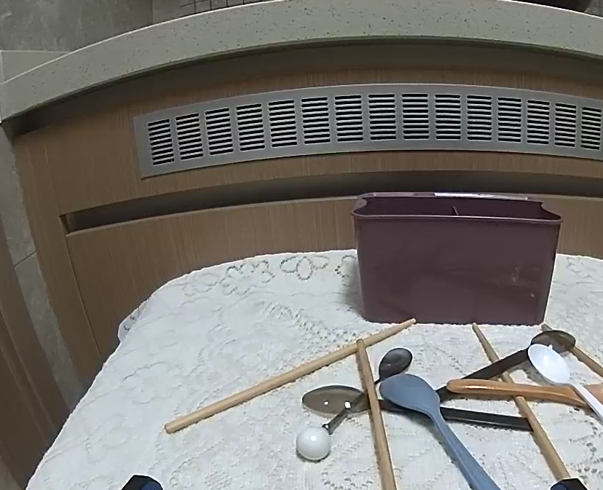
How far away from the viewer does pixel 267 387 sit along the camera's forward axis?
12.95 inches

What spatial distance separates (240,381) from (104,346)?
0.383m

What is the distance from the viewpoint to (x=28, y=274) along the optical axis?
22.12 inches

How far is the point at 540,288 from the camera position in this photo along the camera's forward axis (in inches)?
14.36

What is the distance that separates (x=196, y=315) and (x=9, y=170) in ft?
1.180

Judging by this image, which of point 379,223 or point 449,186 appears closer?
point 379,223

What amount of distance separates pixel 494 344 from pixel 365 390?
130 millimetres

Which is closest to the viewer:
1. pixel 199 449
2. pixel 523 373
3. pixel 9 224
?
pixel 199 449

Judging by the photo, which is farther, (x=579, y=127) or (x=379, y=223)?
(x=579, y=127)

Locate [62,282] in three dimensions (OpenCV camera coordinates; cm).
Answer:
(-35.7, 3.7, 60.0)

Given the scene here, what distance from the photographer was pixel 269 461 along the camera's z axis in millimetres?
257

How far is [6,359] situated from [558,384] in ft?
2.078

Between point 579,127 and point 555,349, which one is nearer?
point 555,349

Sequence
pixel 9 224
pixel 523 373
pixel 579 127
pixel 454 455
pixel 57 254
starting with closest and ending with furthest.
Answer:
pixel 454 455 < pixel 523 373 < pixel 579 127 < pixel 9 224 < pixel 57 254

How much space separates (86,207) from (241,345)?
0.325 meters

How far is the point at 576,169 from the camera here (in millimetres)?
483

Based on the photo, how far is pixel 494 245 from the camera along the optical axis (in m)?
0.361

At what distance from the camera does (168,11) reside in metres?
0.993

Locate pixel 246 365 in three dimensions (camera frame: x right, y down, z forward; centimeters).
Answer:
(-4.7, 10.0, 36.6)

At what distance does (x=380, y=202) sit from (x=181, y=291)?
0.259 metres

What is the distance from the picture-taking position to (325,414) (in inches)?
11.53

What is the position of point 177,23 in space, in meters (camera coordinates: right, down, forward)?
(-0.144, -0.259, 0.457)

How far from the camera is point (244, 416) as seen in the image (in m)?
0.304
